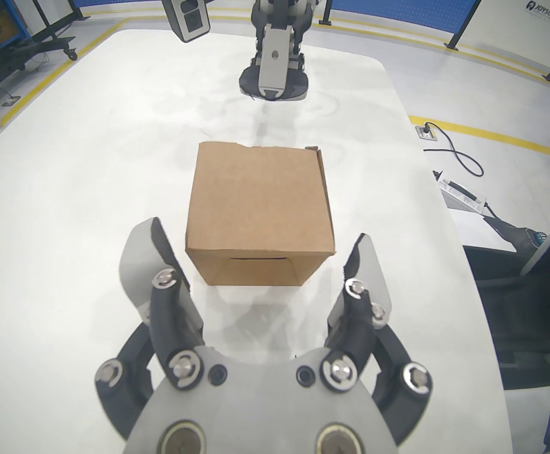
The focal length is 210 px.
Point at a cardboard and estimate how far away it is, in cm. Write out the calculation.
Pixel: (260, 222)
Opposite edges: (189, 213), (330, 214)
Size in the image = √((330 - 189)² + (214 - 213)²) = 141 px
Real size ≈ 7.7 cm
Distance from the camera = focal length · real size / size in the image = 210 · 7.7 / 141 = 11.5 cm
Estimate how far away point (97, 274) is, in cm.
17.0
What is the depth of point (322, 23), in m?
2.127
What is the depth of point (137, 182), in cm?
22.1
